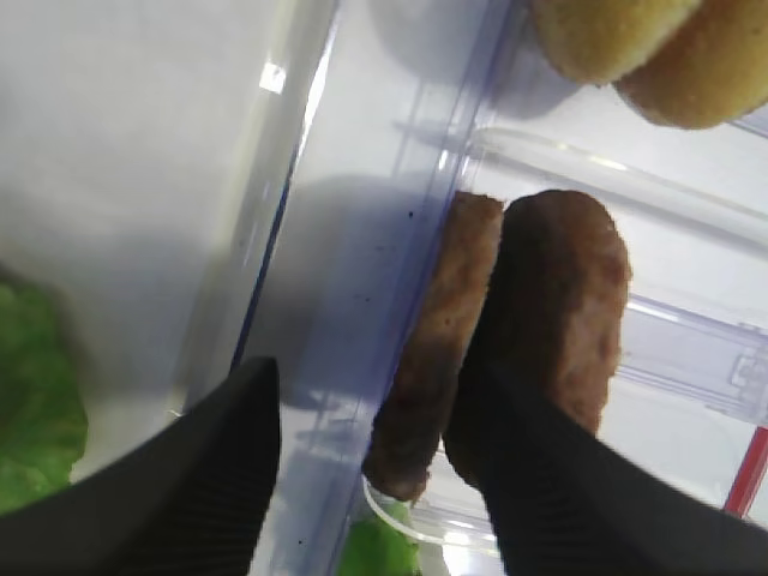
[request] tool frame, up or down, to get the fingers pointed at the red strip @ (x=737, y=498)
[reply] down
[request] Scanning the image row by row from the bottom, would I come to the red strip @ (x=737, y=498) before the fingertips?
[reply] yes
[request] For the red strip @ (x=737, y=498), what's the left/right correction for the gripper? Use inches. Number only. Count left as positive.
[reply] -6.1
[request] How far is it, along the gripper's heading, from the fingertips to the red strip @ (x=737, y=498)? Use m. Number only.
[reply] 0.099
